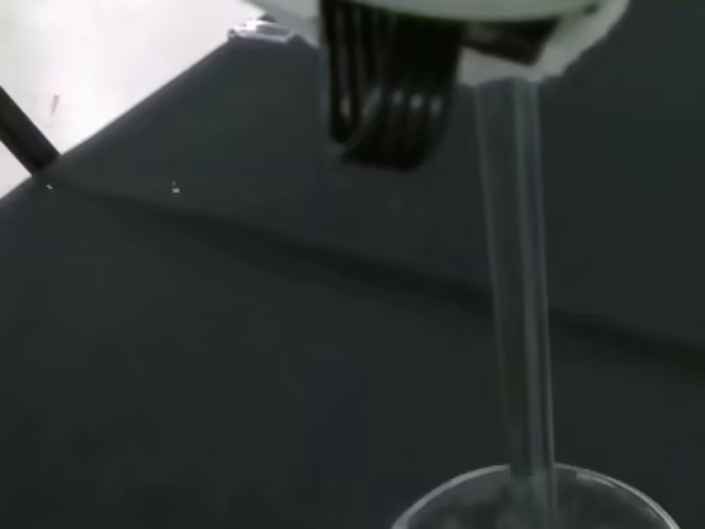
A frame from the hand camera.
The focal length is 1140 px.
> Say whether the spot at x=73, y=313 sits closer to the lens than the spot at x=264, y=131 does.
yes
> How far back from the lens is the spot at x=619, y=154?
54.6 centimeters
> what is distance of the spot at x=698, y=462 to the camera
38.5 centimeters
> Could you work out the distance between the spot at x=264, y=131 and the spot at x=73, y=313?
16.3 centimeters
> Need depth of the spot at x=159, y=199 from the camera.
57.8 centimeters
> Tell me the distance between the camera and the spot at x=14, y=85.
251.6 centimeters
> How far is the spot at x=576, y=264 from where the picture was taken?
48.2 centimeters
